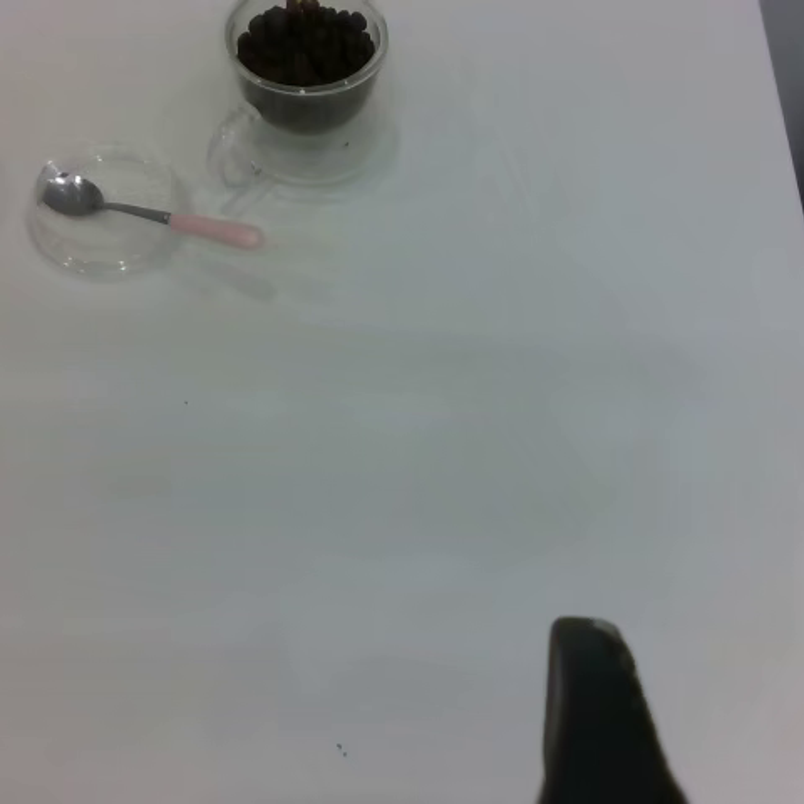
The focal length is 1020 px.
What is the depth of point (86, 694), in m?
0.446
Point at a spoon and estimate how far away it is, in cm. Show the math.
Position in the image: (74, 196)
Edges: (45, 189), (262, 243)
Apparent size = √((262 − 45)² + (243 − 189)²) = 224 px
Actual size ≈ 12.6 cm
Depth = focal length × actual size ÷ apparent size = 1020 × 12.6 ÷ 224 = 57.4 cm
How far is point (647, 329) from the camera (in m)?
0.550
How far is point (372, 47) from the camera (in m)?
0.546
